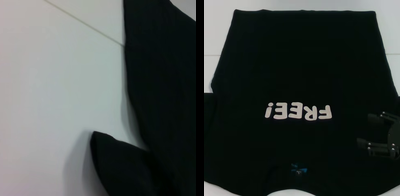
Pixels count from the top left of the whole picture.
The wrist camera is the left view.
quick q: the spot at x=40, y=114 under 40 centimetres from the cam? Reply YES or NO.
YES

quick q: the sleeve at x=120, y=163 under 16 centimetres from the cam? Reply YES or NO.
NO

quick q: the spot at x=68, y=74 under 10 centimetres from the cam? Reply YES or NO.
NO

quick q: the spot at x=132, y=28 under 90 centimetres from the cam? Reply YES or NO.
YES

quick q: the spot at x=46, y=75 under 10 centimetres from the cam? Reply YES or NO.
NO

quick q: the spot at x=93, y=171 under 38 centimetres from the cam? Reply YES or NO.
YES

